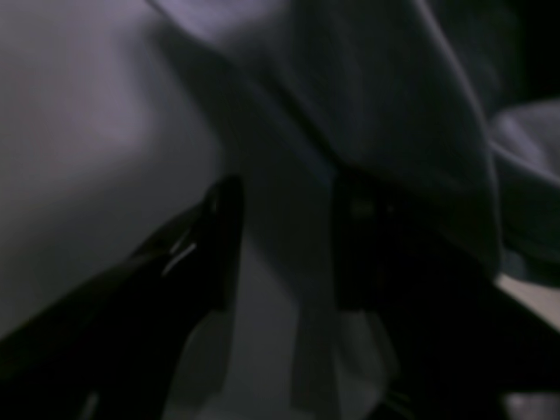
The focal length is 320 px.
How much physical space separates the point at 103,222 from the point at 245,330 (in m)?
0.07

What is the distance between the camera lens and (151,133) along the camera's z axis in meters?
0.13

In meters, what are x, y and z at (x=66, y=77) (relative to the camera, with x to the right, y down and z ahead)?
(-0.083, -0.052, 0.128)

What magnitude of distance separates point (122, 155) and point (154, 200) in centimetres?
2.2

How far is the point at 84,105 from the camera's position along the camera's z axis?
0.13 metres

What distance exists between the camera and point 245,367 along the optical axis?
13.3 cm

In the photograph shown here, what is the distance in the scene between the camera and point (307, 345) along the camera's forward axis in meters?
0.14

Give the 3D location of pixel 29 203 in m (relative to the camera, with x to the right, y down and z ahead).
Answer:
(-0.091, -0.002, 0.120)

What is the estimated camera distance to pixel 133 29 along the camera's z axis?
13.8 cm

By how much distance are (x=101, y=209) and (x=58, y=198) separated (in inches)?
0.59

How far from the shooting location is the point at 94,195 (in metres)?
0.13

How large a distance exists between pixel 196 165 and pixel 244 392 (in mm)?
96

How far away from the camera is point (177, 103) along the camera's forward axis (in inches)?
5.17

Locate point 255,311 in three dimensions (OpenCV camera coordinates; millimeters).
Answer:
(-10, 43, 136)

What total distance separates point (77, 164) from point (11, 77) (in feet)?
0.13

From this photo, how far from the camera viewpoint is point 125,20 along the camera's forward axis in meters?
0.14

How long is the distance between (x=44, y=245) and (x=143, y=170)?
0.04 metres

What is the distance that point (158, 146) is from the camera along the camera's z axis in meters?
0.13
